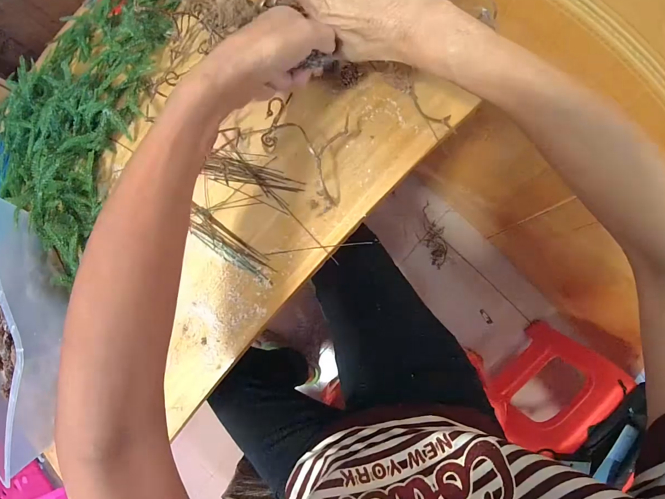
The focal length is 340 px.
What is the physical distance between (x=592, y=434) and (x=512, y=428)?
171mm

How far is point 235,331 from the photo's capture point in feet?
1.010

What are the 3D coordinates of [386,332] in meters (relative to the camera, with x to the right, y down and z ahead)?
(0.079, 0.122, 0.484)

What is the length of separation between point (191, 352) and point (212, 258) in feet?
0.321

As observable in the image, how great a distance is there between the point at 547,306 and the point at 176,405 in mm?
997

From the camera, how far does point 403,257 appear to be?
1048 mm

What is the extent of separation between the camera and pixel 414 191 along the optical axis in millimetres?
1020

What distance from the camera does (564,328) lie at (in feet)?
2.689

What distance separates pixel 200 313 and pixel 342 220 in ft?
0.546

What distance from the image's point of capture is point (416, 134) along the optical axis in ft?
0.992

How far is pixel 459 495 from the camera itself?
20.1 centimetres

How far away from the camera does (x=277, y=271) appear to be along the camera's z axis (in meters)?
0.307

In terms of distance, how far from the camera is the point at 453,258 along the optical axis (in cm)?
98.1

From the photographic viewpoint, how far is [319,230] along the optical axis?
304 millimetres

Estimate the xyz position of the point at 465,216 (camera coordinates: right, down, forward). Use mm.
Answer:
(395, -106, 959)

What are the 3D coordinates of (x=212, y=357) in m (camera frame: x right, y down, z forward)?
(-0.122, 0.104, 0.311)
